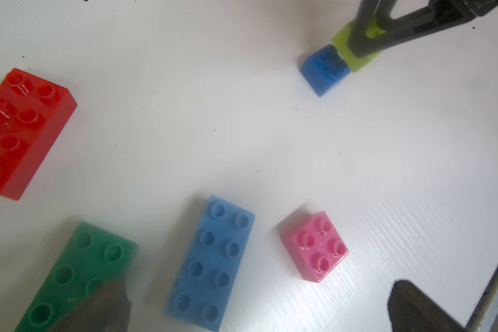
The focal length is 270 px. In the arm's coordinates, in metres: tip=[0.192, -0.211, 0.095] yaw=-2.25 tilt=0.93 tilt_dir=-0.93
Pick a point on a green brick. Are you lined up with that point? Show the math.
Green brick: pixel (95, 258)
Going straight down, the gripper lands at: (223, 285)
Offset right in the image ≈ -0.066 m
Offset up in the image ≈ 0.012 m
Image right, in the arm's axes = (cos(yaw), sin(yaw)) = (cos(-2.25), sin(-2.25)) = (-0.628, -0.778)
Image up, in the arm's axes = (-sin(yaw), cos(yaw)) = (0.778, -0.628)
Move = offset right · image right + offset up · image up = -0.066 · (-0.628, -0.778) + 0.012 · (0.778, -0.628) = (0.051, 0.044) m
Target = tip + move = (0.192, -0.211) + (0.051, 0.044) = (0.243, -0.167) m
Length of the move = √(0.051² + 0.044²) = 0.067 m
Lined up (within 0.02 m)? 0.067 ≥ 0.02, so no
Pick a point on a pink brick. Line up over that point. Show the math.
Pink brick: pixel (315, 245)
Going straight down, the gripper lands at: (223, 285)
Offset right in the image ≈ 0.060 m
Offset up in the image ≈ 0.021 m
Image right, in the arm's axes = (cos(yaw), sin(yaw)) = (cos(-2.25), sin(-2.25)) = (-0.628, -0.778)
Image up, in the arm's axes = (-sin(yaw), cos(yaw)) = (0.778, -0.628)
Move = offset right · image right + offset up · image up = 0.060 · (-0.628, -0.778) + 0.021 · (0.778, -0.628) = (-0.021, -0.060) m
Target = tip + move = (0.192, -0.211) + (-0.021, -0.060) = (0.171, -0.271) m
Length of the move = √((-0.021)² + (-0.060)²) = 0.064 m
Lined up before the move (within 0.02 m)? 0.064 ≥ 0.02, so no
